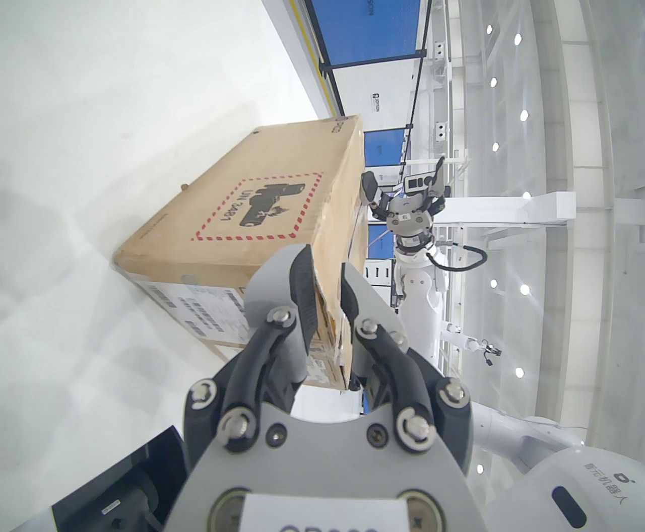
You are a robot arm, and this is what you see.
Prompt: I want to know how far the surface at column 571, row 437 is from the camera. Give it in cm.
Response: 42.1 cm or so.

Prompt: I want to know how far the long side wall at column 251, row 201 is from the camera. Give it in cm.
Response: 19.2 cm or so.

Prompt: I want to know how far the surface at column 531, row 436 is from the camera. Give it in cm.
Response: 45.2 cm or so.

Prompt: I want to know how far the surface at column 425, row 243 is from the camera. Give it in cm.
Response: 41.5 cm or so.

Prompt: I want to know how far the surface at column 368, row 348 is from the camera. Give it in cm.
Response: 8.4 cm or so.

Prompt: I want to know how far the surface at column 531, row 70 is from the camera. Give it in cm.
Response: 441.2 cm or so.

